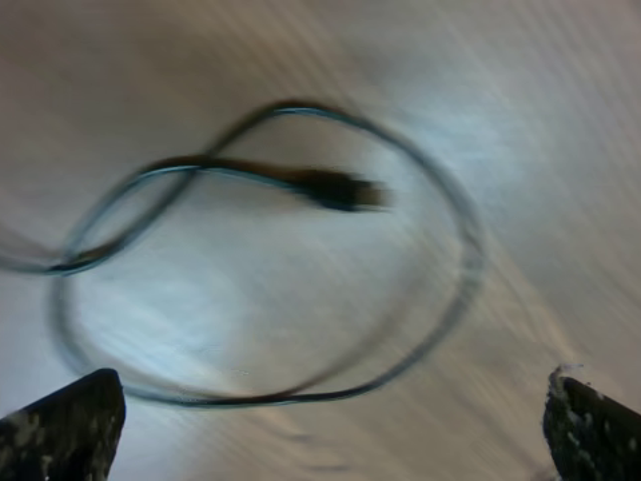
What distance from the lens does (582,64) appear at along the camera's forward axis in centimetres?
20.0

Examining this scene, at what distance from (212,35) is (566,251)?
212 millimetres

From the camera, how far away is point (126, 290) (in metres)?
0.229

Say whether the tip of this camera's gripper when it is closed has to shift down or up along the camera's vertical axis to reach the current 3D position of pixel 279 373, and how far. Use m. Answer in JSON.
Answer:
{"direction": "down", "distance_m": 0.044}

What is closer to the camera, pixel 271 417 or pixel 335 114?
pixel 335 114

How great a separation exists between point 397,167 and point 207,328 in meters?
0.133

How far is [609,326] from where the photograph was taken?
257 millimetres

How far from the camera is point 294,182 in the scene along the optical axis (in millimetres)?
213

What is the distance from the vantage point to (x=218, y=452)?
0.897ft

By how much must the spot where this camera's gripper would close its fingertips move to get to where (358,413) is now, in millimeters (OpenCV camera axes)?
(21, 74, 174)

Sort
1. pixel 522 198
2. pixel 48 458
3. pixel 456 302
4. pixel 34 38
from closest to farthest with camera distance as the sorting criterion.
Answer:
pixel 48 458 → pixel 34 38 → pixel 522 198 → pixel 456 302

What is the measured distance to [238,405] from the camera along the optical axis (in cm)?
26.1

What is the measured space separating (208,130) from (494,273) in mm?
168

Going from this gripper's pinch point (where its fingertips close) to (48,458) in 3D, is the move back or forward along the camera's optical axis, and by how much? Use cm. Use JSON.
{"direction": "back", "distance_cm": 2.1}

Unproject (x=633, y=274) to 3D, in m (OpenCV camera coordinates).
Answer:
(0.183, 0.020, 0.244)

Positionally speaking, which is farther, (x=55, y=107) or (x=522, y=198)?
(x=522, y=198)

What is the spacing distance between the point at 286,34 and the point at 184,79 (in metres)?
0.049

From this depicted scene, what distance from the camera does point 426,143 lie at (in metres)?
0.210

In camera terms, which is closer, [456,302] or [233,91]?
[233,91]

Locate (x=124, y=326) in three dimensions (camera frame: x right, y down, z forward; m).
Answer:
(-0.105, 0.046, 0.237)

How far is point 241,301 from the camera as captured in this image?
0.773 feet

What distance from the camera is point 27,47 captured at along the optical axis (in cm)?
18.6

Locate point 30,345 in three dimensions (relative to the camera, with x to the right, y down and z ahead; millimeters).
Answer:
(-156, 56, 238)

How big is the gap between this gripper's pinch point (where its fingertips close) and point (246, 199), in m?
0.138

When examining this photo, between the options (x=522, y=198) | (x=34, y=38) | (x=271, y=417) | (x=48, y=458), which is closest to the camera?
(x=48, y=458)

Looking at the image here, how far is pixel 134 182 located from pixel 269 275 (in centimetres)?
8.0

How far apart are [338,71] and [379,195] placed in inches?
2.45
